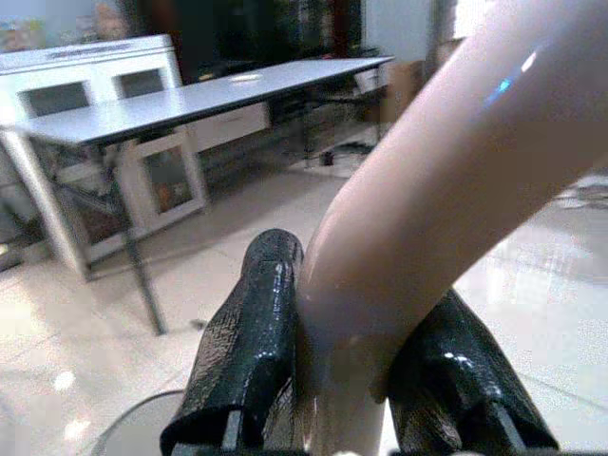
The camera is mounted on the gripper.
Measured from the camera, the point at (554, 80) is 6.4cm away.
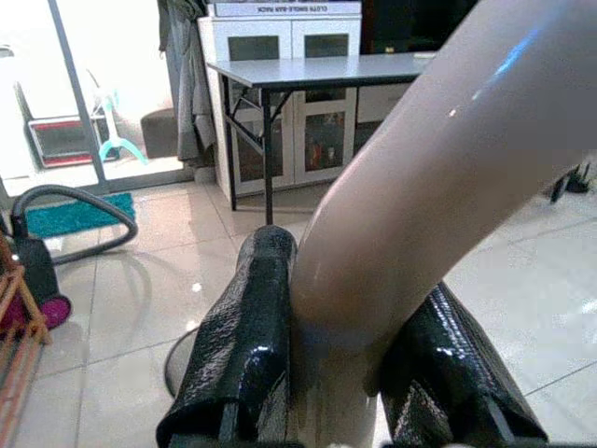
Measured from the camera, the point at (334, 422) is 7.8cm away.
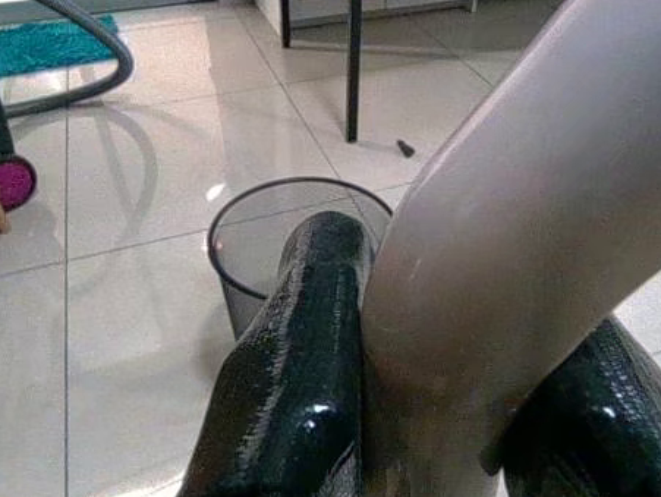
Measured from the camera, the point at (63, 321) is 93.6cm away.
